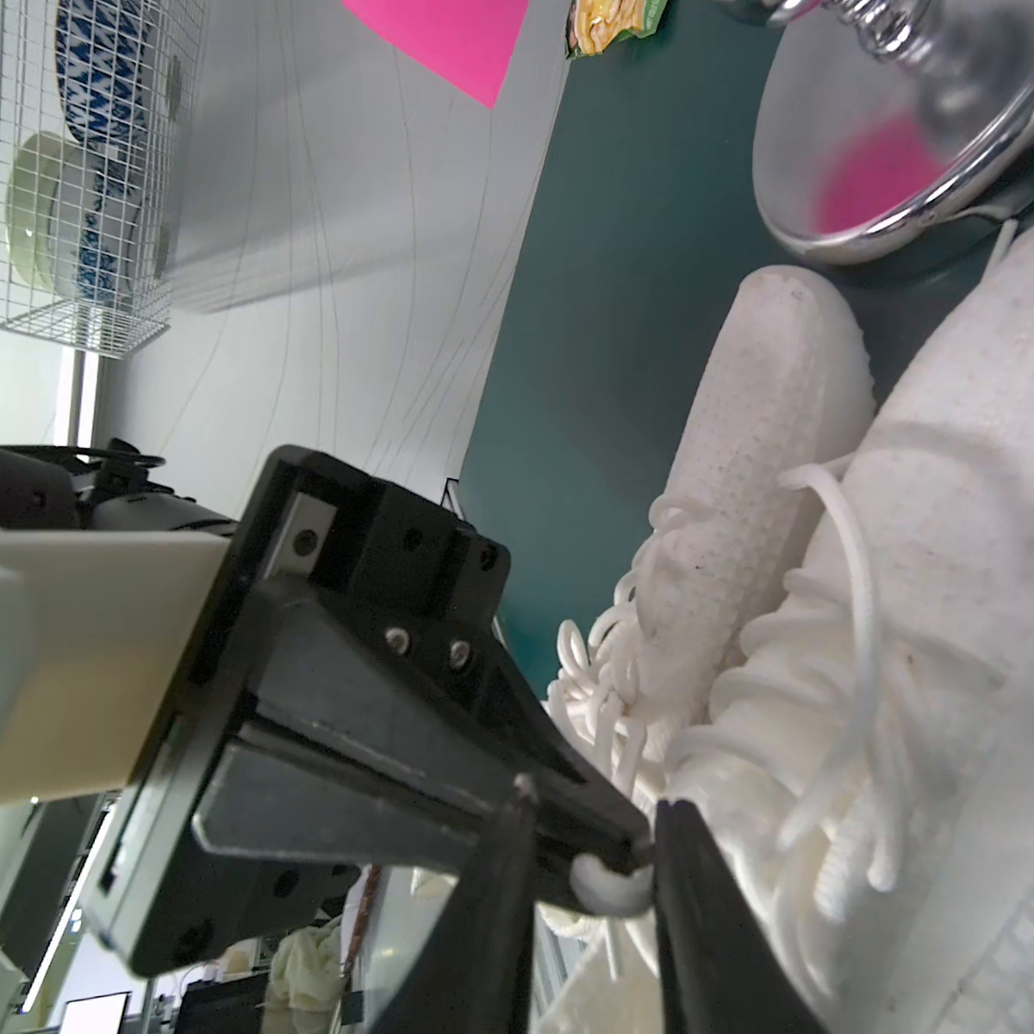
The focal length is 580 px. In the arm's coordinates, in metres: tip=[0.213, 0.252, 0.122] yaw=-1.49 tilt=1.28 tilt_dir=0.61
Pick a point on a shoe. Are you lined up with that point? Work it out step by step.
Shoe: at (1020, 759)
Going straight down, the gripper lands at: (583, 838)
Offset right in the picture ≈ 0.034 m
Offset up in the picture ≈ 0.013 m
Picture right, in the arm's axes = (cos(yaw), sin(yaw)) = (cos(-1.49), sin(-1.49)) = (0.081, -0.997)
Picture up, in the arm's axes = (-sin(yaw), cos(yaw)) = (0.997, 0.081)
Move = offset right × picture right + offset up × picture up = 0.034 × (0.081, -0.997) + 0.013 × (0.997, 0.081) = (0.016, -0.033) m
Target = tip + move = (0.213, 0.252) + (0.016, -0.033) = (0.229, 0.219) m
Distance to move = √(0.016² + (-0.033)²) = 0.037 m
Lined up (within 0.02 m)? 0.037 ≥ 0.02, so no
